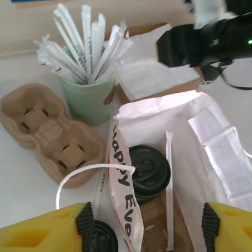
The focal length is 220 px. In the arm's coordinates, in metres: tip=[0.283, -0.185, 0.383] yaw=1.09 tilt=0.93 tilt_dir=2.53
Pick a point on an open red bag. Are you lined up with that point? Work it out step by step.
Open red bag: pixel (215, 138)
Where the gripper would land, going straight down: (124, 229)
Offset right in the picture ≈ 0.109 m
Offset up in the picture ≈ 0.101 m
Picture right, in the arm's axes = (cos(yaw), sin(yaw)) = (cos(1.09), sin(1.09)) = (0.462, 0.887)
Picture up, in the arm's axes = (-sin(yaw), cos(yaw)) = (-0.887, 0.462)
Move = offset right × picture right + offset up × picture up = 0.109 × (0.462, 0.887) + 0.101 × (-0.887, 0.462) = (-0.039, 0.143) m
Goal = tip + move = (0.283, -0.185) + (-0.039, 0.143) = (0.244, -0.042) m
Distance to move = √((-0.039)² + 0.143²) = 0.148 m
Lined up (within 0.02 m)? 0.148 ≥ 0.02, so no
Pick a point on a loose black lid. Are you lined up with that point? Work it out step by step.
Loose black lid: pixel (102, 240)
Where the gripper would land, going straight down: (124, 229)
Offset right in the picture ≈ -0.024 m
Offset up in the picture ≈ -0.008 m
Picture right, in the arm's axes = (cos(yaw), sin(yaw)) = (cos(1.09), sin(1.09)) = (0.462, 0.887)
Picture up, in the arm's axes = (-sin(yaw), cos(yaw)) = (-0.887, 0.462)
Move = offset right × picture right + offset up × picture up = -0.024 × (0.462, 0.887) + (-0.008) × (-0.887, 0.462) = (-0.004, -0.025) m
Goal = tip + move = (0.283, -0.185) + (-0.004, -0.025) = (0.279, -0.210) m
Distance to move = √((-0.004)² + (-0.025)²) = 0.025 m
Lined up (within 0.02 m)? 0.025 ≥ 0.02, so no
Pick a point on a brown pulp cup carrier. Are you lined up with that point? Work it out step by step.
Brown pulp cup carrier: pixel (49, 133)
Where the gripper would land, going straight down: (124, 229)
Offset right in the picture ≈ -0.127 m
Offset up in the picture ≈ 0.164 m
Picture right, in the arm's axes = (cos(yaw), sin(yaw)) = (cos(1.09), sin(1.09)) = (0.462, 0.887)
Picture up, in the arm's axes = (-sin(yaw), cos(yaw)) = (-0.887, 0.462)
Move = offset right × picture right + offset up × picture up = -0.127 × (0.462, 0.887) + 0.164 × (-0.887, 0.462) = (-0.204, -0.037) m
Goal = tip + move = (0.283, -0.185) + (-0.204, -0.037) = (0.079, -0.222) m
Distance to move = √((-0.204)² + (-0.037)²) = 0.207 m
Lined up (within 0.02 m)? 0.207 ≥ 0.02, so no
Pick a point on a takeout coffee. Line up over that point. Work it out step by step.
Takeout coffee: pixel (148, 172)
Where the gripper would land, going straight down: (124, 229)
Offset right in the picture ≈ 0.045 m
Offset up in the picture ≈ 0.089 m
Picture right, in the arm's axes = (cos(yaw), sin(yaw)) = (cos(1.09), sin(1.09)) = (0.462, 0.887)
Picture up, in the arm's axes = (-sin(yaw), cos(yaw)) = (-0.887, 0.462)
Move = offset right × picture right + offset up × picture up = 0.045 × (0.462, 0.887) + 0.089 × (-0.887, 0.462) = (-0.058, 0.081) m
Goal = tip + move = (0.283, -0.185) + (-0.058, 0.081) = (0.225, -0.104) m
Distance to move = √((-0.058)² + 0.081²) = 0.100 m
Already lined up (within 0.02 m)? 0.100 ≥ 0.02, so no
